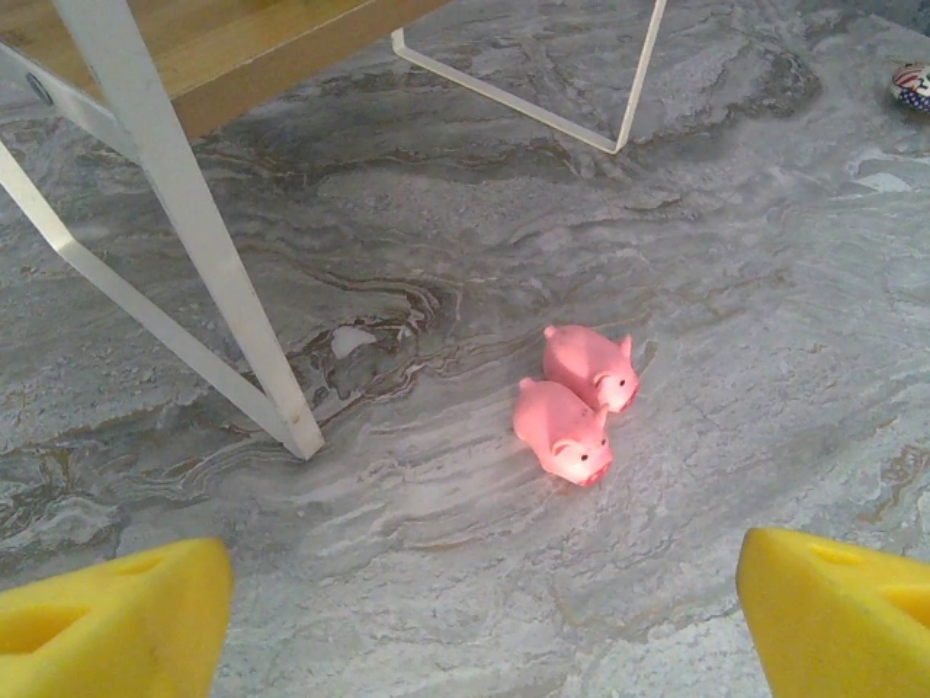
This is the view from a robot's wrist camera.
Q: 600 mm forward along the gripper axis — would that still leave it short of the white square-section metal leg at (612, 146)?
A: nope
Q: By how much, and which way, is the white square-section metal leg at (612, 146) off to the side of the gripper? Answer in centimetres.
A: 9 cm to the right
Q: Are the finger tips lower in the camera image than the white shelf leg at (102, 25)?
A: yep
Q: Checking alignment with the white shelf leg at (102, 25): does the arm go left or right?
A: left
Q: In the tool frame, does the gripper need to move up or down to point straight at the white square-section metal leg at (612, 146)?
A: up
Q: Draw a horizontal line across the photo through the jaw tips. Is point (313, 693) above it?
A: nope
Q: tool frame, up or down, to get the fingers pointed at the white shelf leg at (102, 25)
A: up
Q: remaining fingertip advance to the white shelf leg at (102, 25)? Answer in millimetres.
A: around 49 mm
